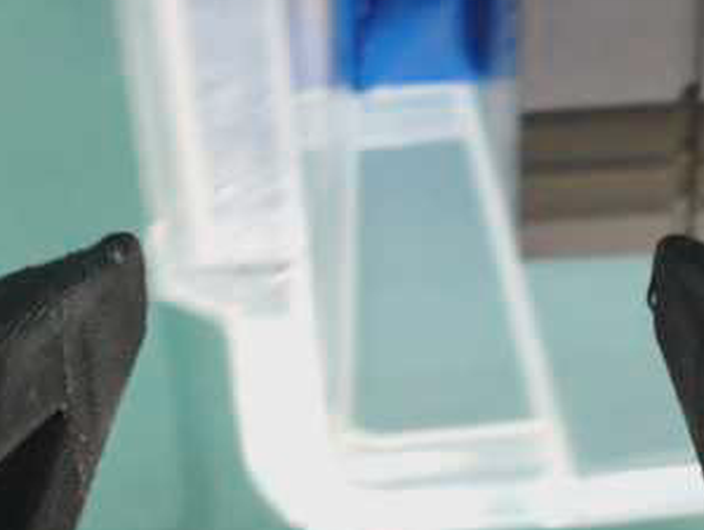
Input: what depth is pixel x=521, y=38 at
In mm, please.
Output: about 267 millimetres
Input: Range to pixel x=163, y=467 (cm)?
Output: about 45.5 centimetres
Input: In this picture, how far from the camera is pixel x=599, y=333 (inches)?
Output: about 11.6 inches
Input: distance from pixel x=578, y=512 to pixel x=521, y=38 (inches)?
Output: about 3.3 inches
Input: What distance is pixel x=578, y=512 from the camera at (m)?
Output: about 0.262 metres
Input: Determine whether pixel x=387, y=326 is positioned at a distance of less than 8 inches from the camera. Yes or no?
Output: no
